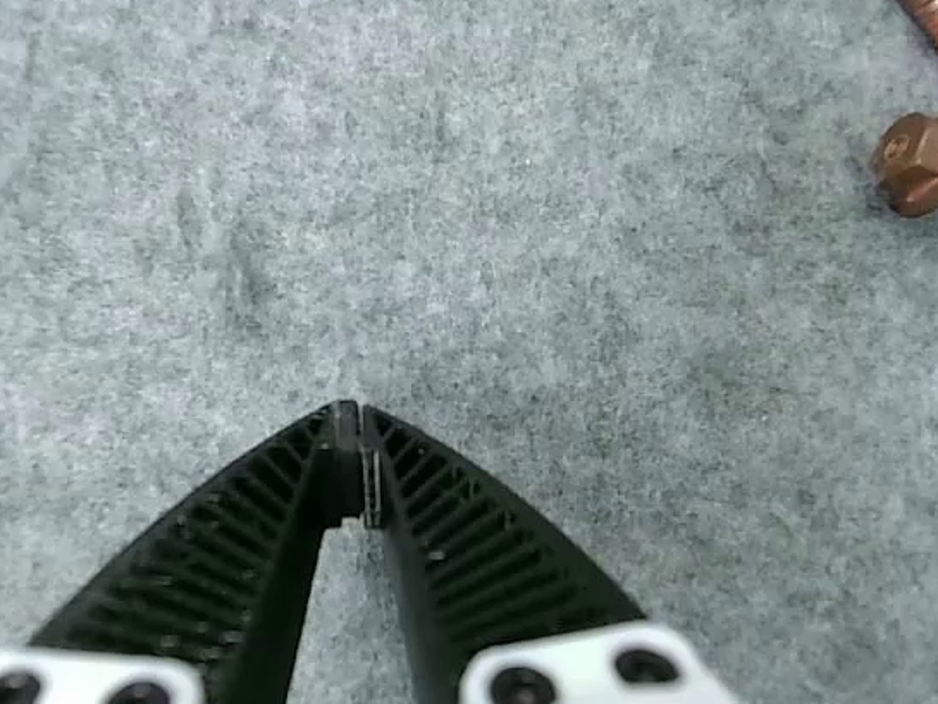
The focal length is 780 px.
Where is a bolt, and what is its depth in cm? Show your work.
Pixel: (918, 167)
Endpoints: (917, 112), (917, 216)
Apparent size = 216 - 112 = 104 px
Real size: about 1.9 cm
Depth = focal length * real size / apparent size = 780 * 1.9 / 104 = 14.2 cm
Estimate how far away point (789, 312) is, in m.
0.151
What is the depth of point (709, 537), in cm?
14.4
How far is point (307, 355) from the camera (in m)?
0.151
